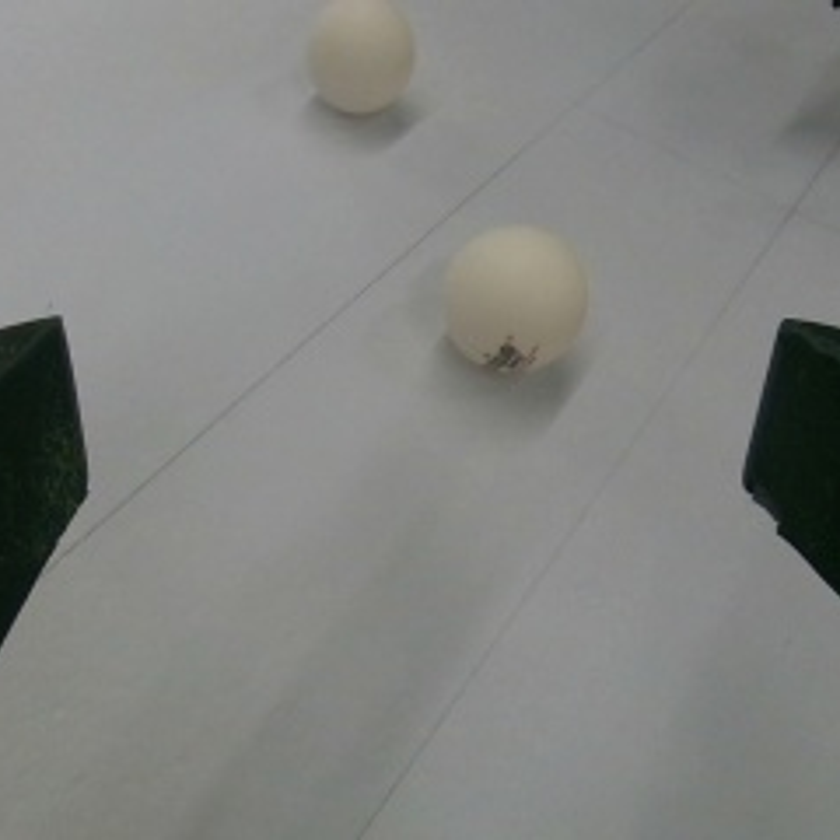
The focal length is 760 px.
What would you say the width of the white ball at column 512, row 278 is?
A) 3.0 in
B) 6.4 in
C) 13.7 in
D) 1.4 in
D
What depth does the camera see the white ball at column 512, row 278 at?
A) 7.7 in
B) 16.4 in
A
